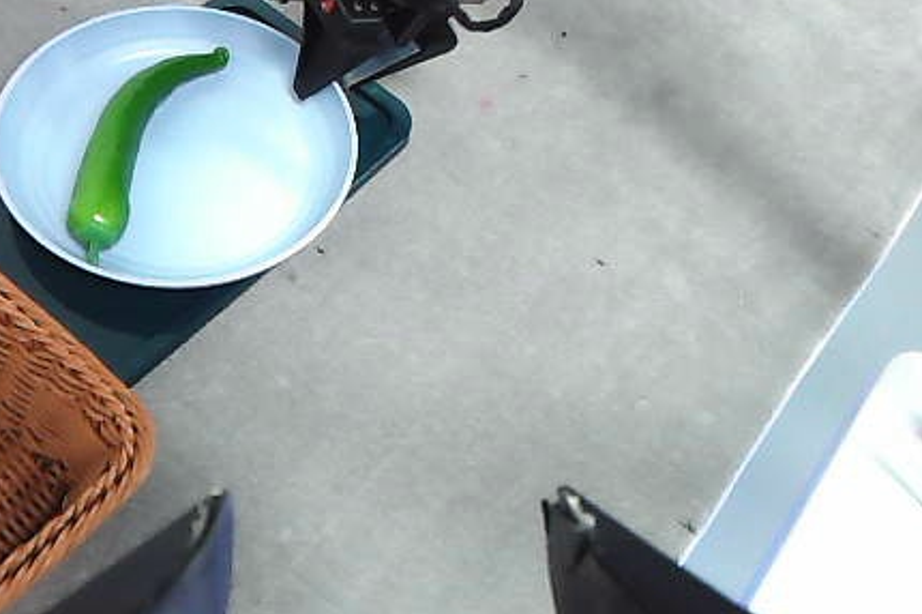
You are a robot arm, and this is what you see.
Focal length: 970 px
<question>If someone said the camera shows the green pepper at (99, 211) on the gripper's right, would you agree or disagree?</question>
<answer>disagree</answer>
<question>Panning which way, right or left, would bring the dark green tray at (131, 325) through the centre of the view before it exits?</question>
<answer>left</answer>
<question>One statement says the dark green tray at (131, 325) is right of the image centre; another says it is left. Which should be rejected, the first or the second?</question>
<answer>the first</answer>
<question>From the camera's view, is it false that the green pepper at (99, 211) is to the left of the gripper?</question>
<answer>no</answer>
